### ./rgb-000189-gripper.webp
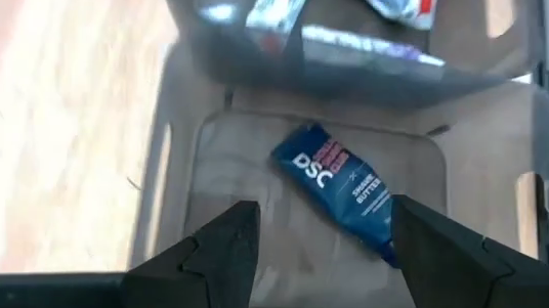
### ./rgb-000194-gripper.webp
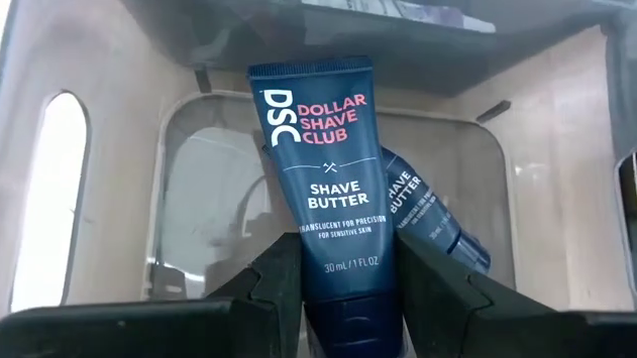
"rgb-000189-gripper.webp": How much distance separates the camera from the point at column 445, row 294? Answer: Around 0.071 meters.
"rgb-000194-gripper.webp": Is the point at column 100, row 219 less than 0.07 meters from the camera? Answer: No.
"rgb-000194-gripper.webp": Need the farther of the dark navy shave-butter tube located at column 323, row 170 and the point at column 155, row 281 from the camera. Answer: The point at column 155, row 281.
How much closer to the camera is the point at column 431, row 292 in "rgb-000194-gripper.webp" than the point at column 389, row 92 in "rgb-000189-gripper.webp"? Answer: 0.118 meters.
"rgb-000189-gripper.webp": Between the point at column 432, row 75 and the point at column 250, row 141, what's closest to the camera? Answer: The point at column 432, row 75.
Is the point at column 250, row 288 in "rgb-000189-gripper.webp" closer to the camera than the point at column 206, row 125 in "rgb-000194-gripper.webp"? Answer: Yes.
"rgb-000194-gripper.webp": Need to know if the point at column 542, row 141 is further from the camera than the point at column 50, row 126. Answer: Yes.
